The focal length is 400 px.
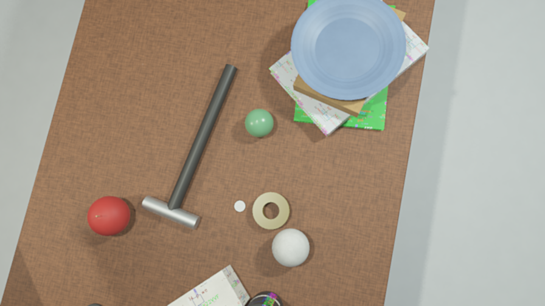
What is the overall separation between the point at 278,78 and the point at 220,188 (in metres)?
0.240

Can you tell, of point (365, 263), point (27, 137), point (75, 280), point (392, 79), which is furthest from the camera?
point (27, 137)

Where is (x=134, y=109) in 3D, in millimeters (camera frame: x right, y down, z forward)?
(-282, -89, 815)

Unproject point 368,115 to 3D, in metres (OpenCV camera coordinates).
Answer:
(0.182, -0.072, 0.756)

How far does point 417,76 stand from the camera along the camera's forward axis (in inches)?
30.19

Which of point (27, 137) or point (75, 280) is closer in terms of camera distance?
point (75, 280)

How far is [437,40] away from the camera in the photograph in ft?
4.801

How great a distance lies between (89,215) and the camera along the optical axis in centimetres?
72.6

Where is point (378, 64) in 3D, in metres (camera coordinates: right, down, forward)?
(0.185, -0.155, 0.700)

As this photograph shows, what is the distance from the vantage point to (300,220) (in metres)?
0.751

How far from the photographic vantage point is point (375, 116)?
0.754 metres

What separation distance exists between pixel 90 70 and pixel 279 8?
0.413 meters

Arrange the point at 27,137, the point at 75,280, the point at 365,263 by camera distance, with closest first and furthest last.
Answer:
the point at 365,263
the point at 75,280
the point at 27,137

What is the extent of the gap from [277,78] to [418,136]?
2.719 feet

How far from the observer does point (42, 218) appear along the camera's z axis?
0.802 meters

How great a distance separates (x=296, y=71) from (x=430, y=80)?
877mm

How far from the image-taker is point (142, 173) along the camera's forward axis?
794mm

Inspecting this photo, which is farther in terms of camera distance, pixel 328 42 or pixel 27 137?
pixel 27 137

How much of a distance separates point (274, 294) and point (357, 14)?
52.6 cm

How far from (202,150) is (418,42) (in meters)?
0.452

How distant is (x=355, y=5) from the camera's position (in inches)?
28.06

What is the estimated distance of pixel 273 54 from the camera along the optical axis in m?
0.802

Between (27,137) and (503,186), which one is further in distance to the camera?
(27,137)
